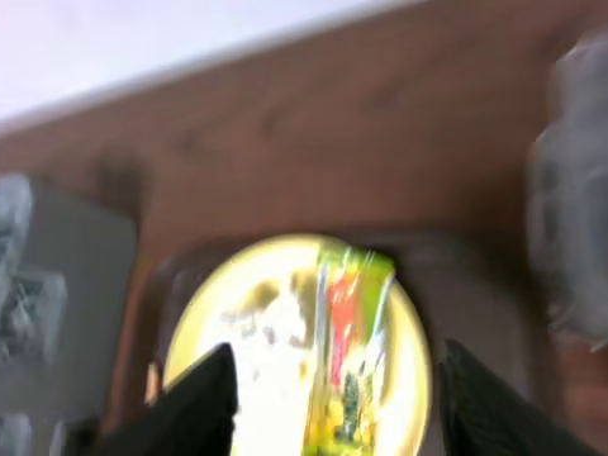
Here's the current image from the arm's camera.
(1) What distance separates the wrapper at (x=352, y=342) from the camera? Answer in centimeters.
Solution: It's 26.1 centimeters away.
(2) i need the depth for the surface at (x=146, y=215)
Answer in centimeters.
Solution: Close to 40.1 centimeters.
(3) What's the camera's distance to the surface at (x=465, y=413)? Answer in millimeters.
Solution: Estimated at 70 millimeters.
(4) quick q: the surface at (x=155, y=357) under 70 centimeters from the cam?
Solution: yes
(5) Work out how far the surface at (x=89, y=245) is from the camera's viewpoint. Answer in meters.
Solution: It's about 0.349 meters away.
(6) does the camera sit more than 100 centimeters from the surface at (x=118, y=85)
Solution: no
